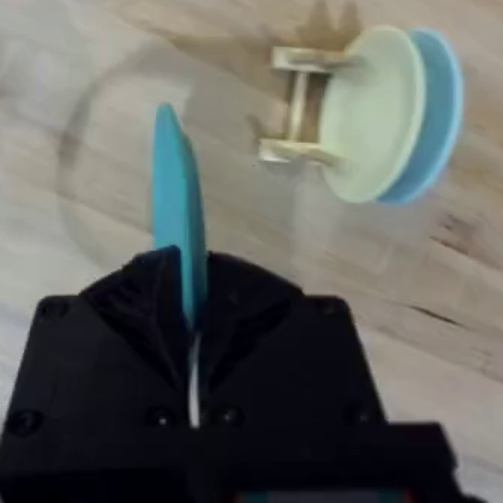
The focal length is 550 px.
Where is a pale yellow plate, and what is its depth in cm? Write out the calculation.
Location: (376, 98)
Endpoints: (348, 199), (395, 28)
Apparent size = √((395 − 348)² + (199 − 28)²) = 177 px
Actual size ≈ 10.9 cm
Distance from the camera = focal length × actual size / apparent size = 550 × 10.9 / 177 = 33.9 cm
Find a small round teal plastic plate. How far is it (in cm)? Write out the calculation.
Location: (431, 152)
Endpoints: (412, 200), (443, 38)
Apparent size = √((443 − 412)² + (200 − 38)²) = 165 px
Actual size ≈ 9.7 cm
Distance from the camera = focal length × actual size / apparent size = 550 × 9.7 / 165 = 32.3 cm
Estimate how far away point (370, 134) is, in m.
0.353
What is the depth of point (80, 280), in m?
0.437
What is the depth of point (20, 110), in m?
0.401
